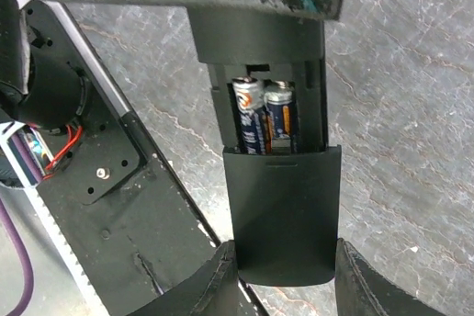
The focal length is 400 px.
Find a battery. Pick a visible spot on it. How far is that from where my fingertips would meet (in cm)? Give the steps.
Where the fingertips would meet: at (288, 249), depth ≈ 14.9 cm
Battery: at (249, 87), depth ≈ 12.1 cm
Forward = object depth − fingertip depth = 12.1 − 14.9 = -2.8 cm
Right of the fingertips ≈ -1.2 cm
Down from the fingertips ≈ -5.3 cm
Distance = √(forward² + right² + down²) = √((-2.8)² + (-1.2)² + (-5.3)²) = 6.1 cm
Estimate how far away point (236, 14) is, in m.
0.10
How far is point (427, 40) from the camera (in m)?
0.31
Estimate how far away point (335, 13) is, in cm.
10.0
